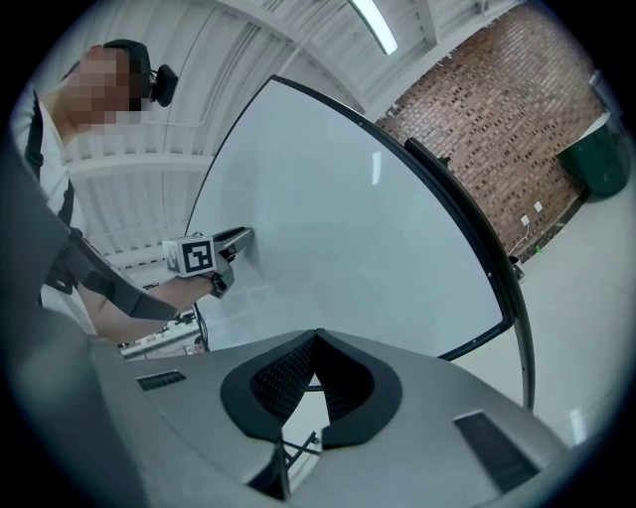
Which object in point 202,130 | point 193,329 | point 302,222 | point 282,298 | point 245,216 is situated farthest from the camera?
point 193,329

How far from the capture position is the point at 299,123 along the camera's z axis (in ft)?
0.940

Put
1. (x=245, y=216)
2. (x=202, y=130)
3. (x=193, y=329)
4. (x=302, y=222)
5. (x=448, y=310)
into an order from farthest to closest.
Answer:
1. (x=193, y=329)
2. (x=202, y=130)
3. (x=245, y=216)
4. (x=302, y=222)
5. (x=448, y=310)

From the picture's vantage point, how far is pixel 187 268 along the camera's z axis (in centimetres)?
20.7

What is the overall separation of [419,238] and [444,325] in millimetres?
141

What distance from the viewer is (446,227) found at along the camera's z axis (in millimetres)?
171

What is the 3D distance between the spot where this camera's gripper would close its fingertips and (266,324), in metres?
0.335

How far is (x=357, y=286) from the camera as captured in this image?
246 millimetres

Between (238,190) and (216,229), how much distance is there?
0.640ft

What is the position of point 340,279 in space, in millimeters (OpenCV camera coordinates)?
(41, 49, 262)

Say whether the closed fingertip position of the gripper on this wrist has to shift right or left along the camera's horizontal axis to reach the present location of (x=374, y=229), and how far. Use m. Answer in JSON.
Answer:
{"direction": "right", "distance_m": 0.097}

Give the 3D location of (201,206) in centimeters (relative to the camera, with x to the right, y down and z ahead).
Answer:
(-54.8, -21.4, 59.1)

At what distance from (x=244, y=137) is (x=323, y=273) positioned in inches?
20.02

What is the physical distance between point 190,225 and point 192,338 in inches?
85.35

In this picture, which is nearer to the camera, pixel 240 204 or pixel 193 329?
pixel 240 204

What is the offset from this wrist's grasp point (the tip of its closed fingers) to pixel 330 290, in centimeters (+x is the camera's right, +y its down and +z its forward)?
(3.1, 1.8, 16.6)

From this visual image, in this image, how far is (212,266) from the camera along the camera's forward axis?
0.244m

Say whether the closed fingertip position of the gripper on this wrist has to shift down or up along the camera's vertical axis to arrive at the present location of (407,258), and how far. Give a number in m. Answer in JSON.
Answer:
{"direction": "up", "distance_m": 0.043}

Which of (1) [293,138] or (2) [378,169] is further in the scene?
(1) [293,138]

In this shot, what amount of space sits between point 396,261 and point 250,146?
49.7 cm

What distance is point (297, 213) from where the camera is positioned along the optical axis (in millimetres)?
301

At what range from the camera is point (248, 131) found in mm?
390

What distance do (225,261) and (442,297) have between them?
0.394 m

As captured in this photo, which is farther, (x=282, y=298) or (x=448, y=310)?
(x=282, y=298)

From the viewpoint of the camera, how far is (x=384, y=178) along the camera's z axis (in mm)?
211

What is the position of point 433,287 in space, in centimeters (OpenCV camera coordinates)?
(17.1, 5.2, 18.4)

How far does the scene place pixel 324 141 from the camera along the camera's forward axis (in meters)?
0.259
